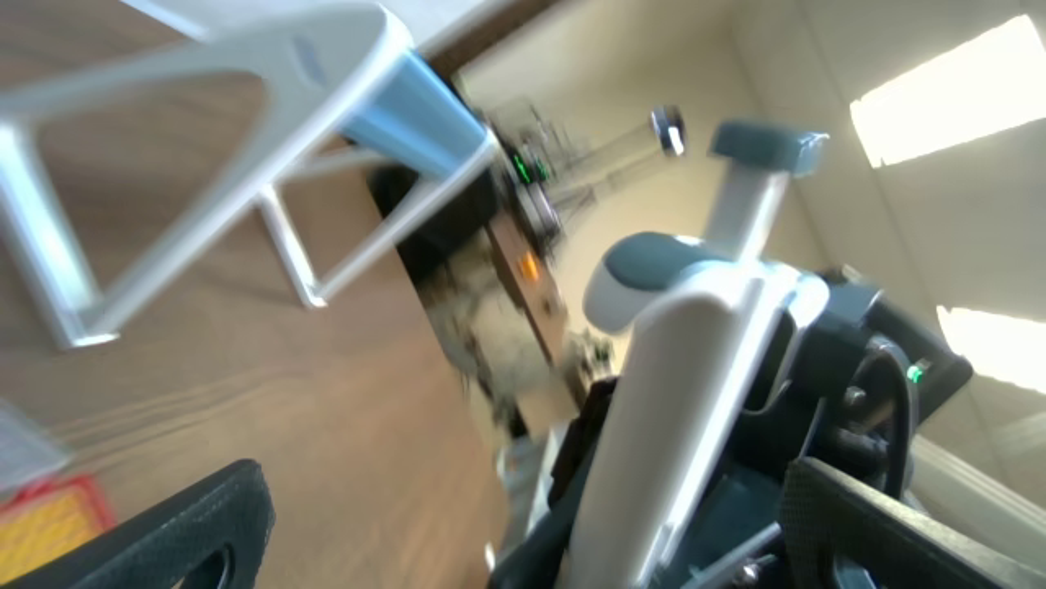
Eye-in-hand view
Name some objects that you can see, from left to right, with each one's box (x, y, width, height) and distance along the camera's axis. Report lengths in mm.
1. white plastic stool: [0, 3, 497, 344]; 298 mm
2. red and yellow box: [0, 476, 114, 108]; 234 mm

